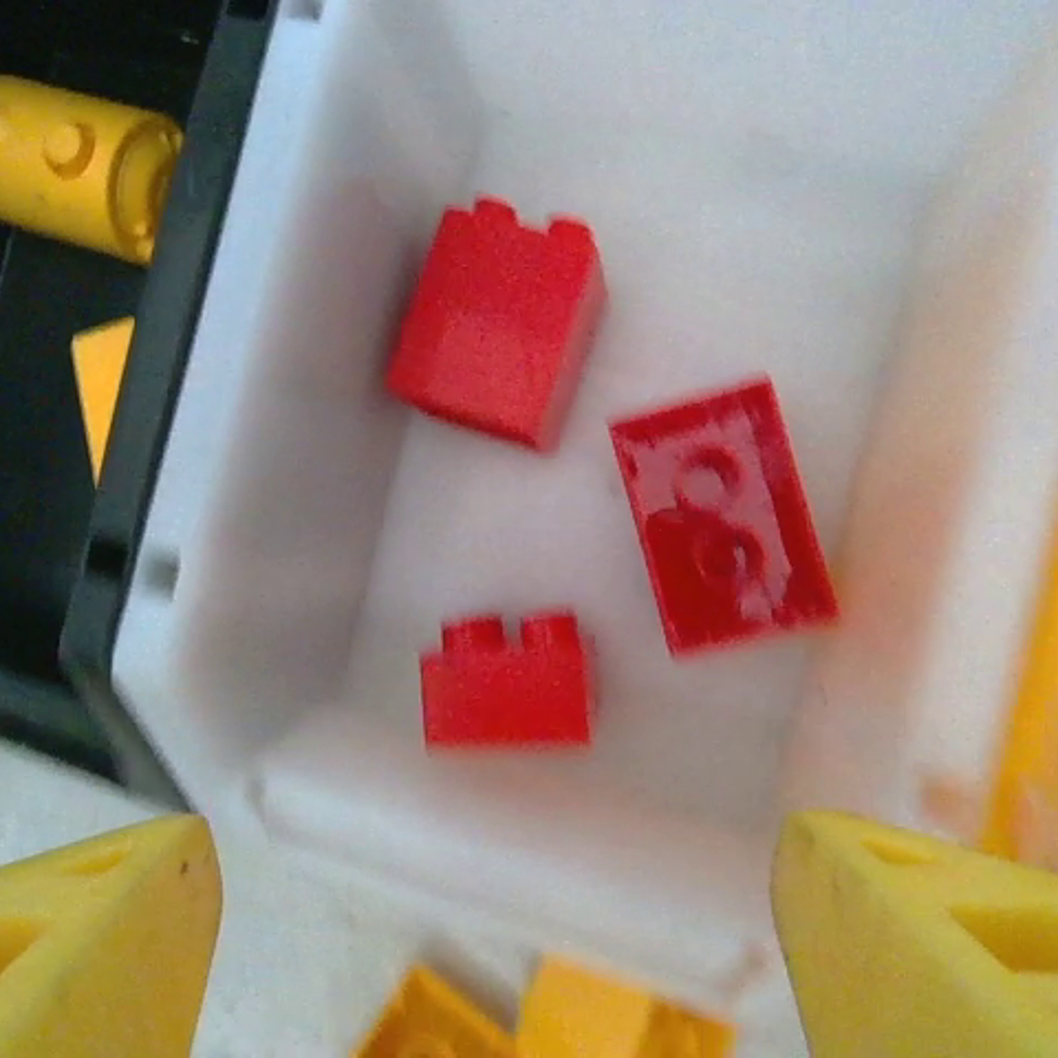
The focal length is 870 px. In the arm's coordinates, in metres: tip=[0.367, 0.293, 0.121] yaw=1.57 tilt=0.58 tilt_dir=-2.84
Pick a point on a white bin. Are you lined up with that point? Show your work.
White bin: at (869, 203)
Going straight down, the gripper lands at: (563, 753)
Error right in the image ≈ 0.065 m
Error up in the image ≈ 0.111 m
Image right, in the arm's axes = (cos(yaw), sin(yaw)) = (cos(1.57), sin(1.57)) = (0.001, 1.000)
Image up, in the arm's axes = (-sin(yaw), cos(yaw)) = (-1.000, 0.001)
Move = error right * image right + error up * image up = 0.065 * (0.001, 1.000) + 0.111 * (-1.000, 0.001) = (-0.111, 0.065) m
Goal = tip + move = (0.367, 0.293) + (-0.111, 0.065) = (0.256, 0.358) m
Distance to move = sqrt((-0.111)^2 + 0.065^2) = 0.129 m
Lined up (within 0.02 m)? 0.129 >= 0.02, so no
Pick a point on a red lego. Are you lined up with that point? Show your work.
Red lego: at (512, 296)
Going straight down, the gripper lands at: (563, 753)
Error right in the image ≈ -0.007 m
Error up in the image ≈ 0.086 m
Image right, in the arm's axes = (cos(yaw), sin(yaw)) = (cos(1.57), sin(1.57)) = (0.001, 1.000)
Image up, in the arm's axes = (-sin(yaw), cos(yaw)) = (-1.000, 0.001)
Move = error right * image right + error up * image up = -0.007 * (0.001, 1.000) + 0.086 * (-1.000, 0.001) = (-0.086, -0.007) m
Goal = tip + move = (0.367, 0.293) + (-0.086, -0.007) = (0.281, 0.286) m
Distance to move = sqrt((-0.086)^2 + (-0.007)^2) = 0.086 m
Lined up (within 0.02 m)? 0.086 >= 0.02, so no
